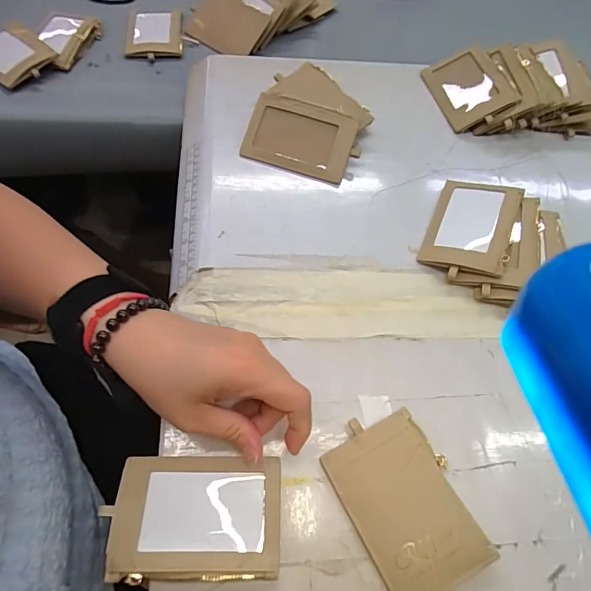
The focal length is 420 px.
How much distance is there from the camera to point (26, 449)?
297mm

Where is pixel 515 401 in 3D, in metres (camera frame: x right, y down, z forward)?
(0.176, 0.084, 0.335)

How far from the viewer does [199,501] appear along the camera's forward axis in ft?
0.945

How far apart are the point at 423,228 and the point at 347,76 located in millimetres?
242

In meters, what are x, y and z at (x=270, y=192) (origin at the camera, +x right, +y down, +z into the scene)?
(-0.025, -0.105, 0.427)

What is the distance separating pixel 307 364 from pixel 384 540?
0.134 metres

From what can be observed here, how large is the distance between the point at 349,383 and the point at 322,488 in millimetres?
81

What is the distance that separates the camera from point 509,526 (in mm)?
294

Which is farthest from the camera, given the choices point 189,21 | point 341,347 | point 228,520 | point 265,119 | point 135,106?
point 189,21

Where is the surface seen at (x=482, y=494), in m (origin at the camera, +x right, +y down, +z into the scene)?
(0.136, 0.145, 0.304)

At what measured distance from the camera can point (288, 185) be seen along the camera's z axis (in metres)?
0.431

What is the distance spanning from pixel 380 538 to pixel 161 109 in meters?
0.502

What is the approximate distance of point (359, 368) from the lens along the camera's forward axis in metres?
0.345

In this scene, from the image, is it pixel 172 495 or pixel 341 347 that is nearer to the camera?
pixel 172 495

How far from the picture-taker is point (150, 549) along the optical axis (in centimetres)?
26.8

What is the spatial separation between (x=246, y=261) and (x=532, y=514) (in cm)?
29.6

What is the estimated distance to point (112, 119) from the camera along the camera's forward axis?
49.9 cm

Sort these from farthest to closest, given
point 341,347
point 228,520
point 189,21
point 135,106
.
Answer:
point 189,21 > point 135,106 > point 341,347 > point 228,520

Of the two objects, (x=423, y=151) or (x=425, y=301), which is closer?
(x=425, y=301)

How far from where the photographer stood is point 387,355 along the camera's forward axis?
352mm

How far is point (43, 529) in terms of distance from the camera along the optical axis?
0.283 metres

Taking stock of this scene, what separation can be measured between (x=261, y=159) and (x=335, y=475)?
312mm

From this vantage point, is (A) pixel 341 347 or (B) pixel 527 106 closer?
(A) pixel 341 347
